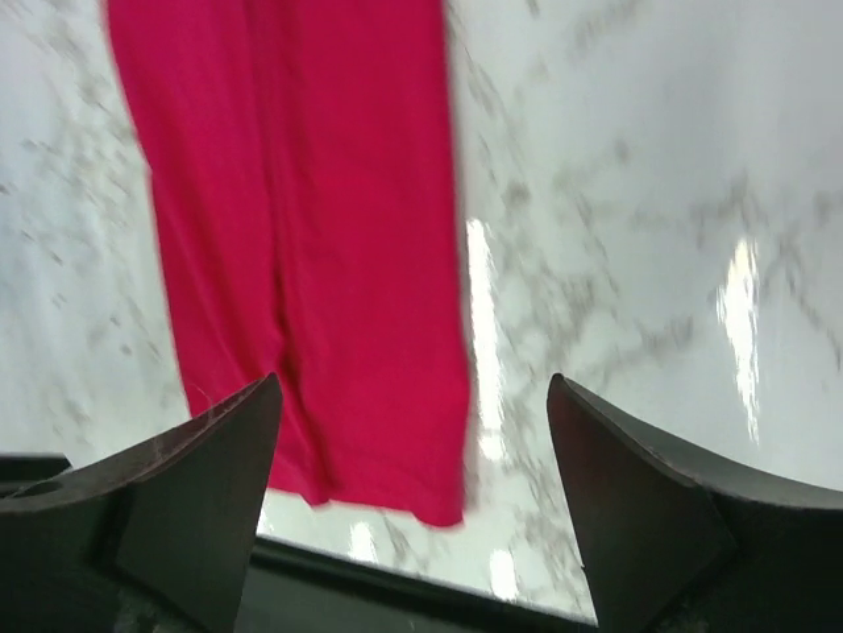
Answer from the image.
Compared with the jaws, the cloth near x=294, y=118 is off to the left.
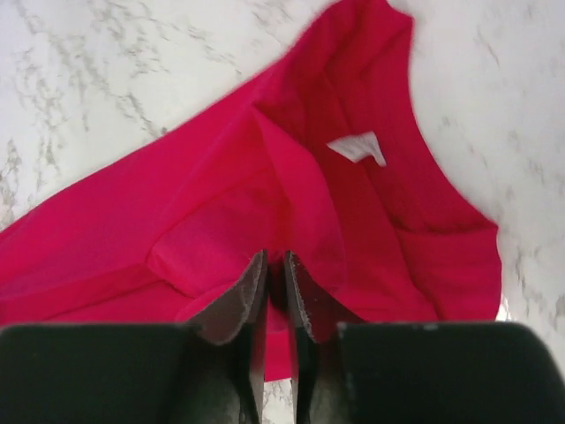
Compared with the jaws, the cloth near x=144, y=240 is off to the left.
